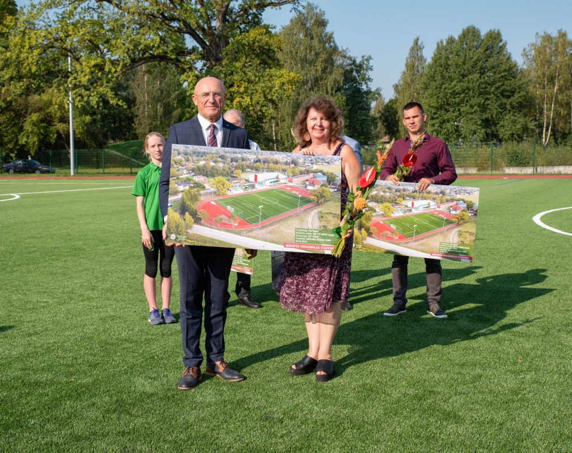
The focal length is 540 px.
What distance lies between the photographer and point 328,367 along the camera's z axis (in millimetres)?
3662

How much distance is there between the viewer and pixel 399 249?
180 inches

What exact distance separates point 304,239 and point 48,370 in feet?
6.83

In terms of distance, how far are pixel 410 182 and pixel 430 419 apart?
8.77 feet

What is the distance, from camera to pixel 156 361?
3.96m

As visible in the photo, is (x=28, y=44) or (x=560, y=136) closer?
(x=28, y=44)

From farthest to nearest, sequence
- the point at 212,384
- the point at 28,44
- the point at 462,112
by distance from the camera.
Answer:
the point at 462,112
the point at 28,44
the point at 212,384

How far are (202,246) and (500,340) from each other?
2578 mm

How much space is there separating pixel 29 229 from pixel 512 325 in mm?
9357

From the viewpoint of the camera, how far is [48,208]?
1481cm

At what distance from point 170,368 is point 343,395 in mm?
1259

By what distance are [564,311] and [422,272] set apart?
86.2 inches

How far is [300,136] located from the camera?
379 centimetres

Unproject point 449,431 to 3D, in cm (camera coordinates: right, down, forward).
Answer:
(88, 111, 291)

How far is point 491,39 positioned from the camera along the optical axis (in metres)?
58.4

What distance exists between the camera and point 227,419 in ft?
10.0

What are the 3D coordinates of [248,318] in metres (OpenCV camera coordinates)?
(-0.35, 0.87, 5.11)

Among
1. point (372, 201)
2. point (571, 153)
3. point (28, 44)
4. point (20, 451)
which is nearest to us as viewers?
point (20, 451)

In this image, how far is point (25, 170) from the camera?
44000 millimetres

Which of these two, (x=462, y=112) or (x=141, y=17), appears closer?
(x=141, y=17)

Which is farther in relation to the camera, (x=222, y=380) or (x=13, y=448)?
(x=222, y=380)

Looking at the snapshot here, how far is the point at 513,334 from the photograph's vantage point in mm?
4555

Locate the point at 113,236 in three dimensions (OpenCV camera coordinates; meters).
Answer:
(-3.16, 0.19, 9.92)
